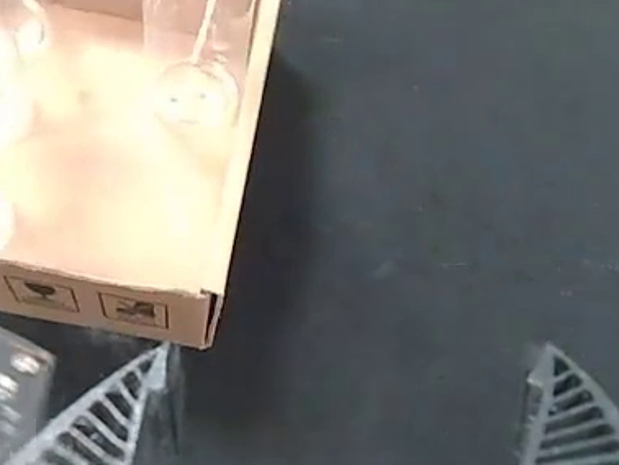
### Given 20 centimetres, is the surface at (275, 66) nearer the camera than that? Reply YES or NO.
NO

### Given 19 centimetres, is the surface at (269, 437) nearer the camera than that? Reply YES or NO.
NO

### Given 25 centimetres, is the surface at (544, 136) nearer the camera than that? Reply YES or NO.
NO

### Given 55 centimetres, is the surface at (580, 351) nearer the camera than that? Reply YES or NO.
YES

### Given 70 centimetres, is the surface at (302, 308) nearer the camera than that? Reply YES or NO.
YES

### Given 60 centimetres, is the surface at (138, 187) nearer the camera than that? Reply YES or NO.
YES

